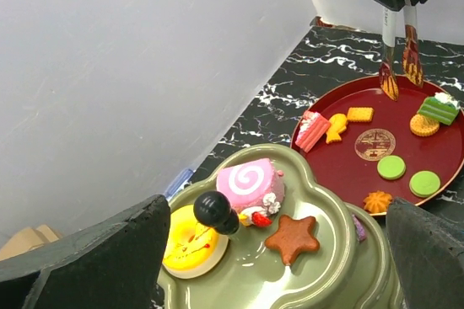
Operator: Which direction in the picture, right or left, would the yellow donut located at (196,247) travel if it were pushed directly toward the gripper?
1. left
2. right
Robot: 2
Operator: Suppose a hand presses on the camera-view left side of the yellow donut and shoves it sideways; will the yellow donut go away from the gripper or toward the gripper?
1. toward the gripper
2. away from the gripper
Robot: 1
